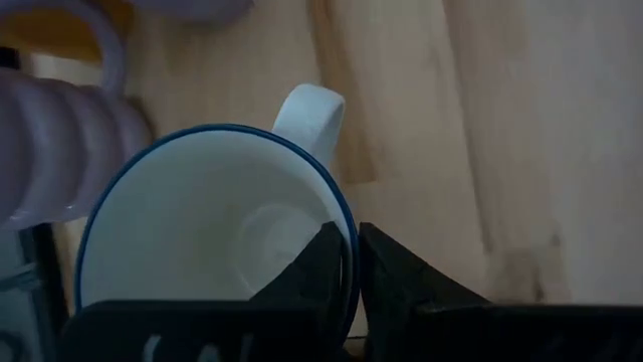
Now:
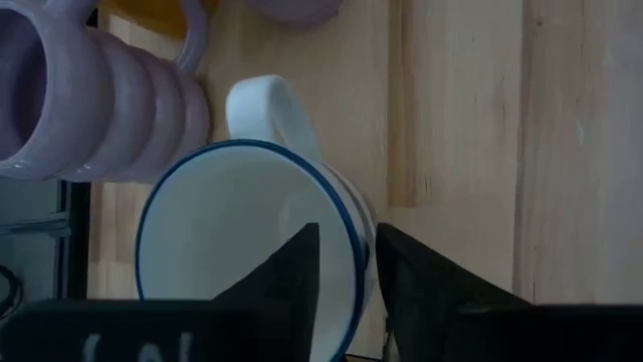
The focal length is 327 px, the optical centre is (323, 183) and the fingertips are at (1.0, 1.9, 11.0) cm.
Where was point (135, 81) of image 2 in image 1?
[53, 114]
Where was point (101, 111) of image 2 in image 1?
[20, 151]
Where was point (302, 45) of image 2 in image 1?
[226, 43]
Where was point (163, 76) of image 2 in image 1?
[88, 104]
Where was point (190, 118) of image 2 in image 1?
[128, 141]
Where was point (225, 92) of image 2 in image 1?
[161, 106]
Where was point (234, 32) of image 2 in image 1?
[156, 44]
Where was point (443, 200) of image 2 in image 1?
[400, 168]
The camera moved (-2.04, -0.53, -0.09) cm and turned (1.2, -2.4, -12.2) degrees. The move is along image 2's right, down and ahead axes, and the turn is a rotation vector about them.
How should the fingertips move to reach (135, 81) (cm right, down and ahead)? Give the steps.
In image 1: (53, 114)
Lens distortion: small
Corrected for the turn = (53, 114) rotated by (-1.2, 2.4, 12.2) degrees = (96, 71)
Parallax in x = 96 - 135 = -39 px
Pixels from centre = 96 - 323 = -227 px
Depth = (focal length * move right - pixels from centre * move ahead) / parallax = (327 * (-2.04) - (-227) * (-0.09)) / (-39) = (-667.08 - 20.43) / (-39) = -687.51 / (-39) = 17.6 cm
Right of the camera ~ -10.3 cm
Down from the camera ~ -5.6 cm
From the fingertips = (right, down, depth) - fingertips = (-10.3, -5.6, 17.6) - (1.0, 1.9, 11.0) = (-11.3, -7.5, 6.6) cm
Between the fingers? no
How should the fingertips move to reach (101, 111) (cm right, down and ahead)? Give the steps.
In image 1: (20, 151)
Lens distortion: small
Corrected for the turn = (20, 151) rotated by (-1.2, 2.4, 12.2) degrees = (58, 100)
Parallax in x = 58 - 101 = -43 px
Pixels from centre = 58 - 323 = -265 px
Depth = (focal length * move right - pixels from centre * move ahead) / parallax = (327 * (-2.04) - (-265) * (-0.09)) / (-43) = (-667.08 - 23.85) / (-43) = -690.93 / (-43) = 16.1 cm
Right of the camera ~ -11.1 cm
Down from the camera ~ -3.6 cm
From the fingertips = (right, down, depth) - fingertips = (-11.1, -3.6, 16.1) - (1.0, 1.9, 11.0) = (-12.1, -5.5, 5.1) cm
Between the fingers? no
